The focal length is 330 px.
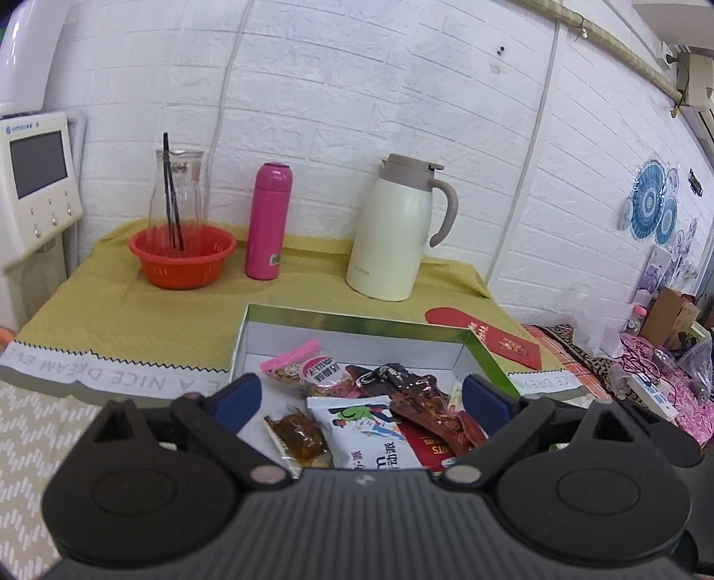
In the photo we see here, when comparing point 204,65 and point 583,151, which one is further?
point 583,151

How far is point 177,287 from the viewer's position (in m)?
0.443

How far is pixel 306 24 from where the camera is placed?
439 millimetres

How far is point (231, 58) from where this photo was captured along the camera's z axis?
43.5cm

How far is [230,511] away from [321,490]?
0.017 m

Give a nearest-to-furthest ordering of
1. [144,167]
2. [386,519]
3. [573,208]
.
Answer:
[386,519] → [144,167] → [573,208]

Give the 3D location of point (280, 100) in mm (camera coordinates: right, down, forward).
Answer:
(-155, -347, 501)

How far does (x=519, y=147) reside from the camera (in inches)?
25.82

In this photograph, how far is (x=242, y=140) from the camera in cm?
51.7

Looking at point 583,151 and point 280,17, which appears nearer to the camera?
point 280,17

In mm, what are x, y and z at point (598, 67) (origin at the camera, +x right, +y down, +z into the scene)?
(638, -635, 584)

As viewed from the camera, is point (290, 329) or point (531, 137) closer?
point (290, 329)

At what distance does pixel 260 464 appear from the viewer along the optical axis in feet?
0.201

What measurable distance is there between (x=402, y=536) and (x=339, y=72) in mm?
640

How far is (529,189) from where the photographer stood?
70.8cm

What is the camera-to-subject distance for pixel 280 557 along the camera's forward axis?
0.036 m

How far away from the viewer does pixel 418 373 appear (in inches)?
16.26

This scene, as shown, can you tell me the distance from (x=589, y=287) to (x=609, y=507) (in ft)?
3.745

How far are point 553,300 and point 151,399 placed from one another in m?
1.019

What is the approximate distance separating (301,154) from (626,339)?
128.3 centimetres

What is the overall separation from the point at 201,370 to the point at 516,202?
2.395 feet

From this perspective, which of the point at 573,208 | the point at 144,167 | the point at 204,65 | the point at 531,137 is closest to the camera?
the point at 204,65

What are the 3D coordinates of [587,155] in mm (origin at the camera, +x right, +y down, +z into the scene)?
(604, -389, 706)
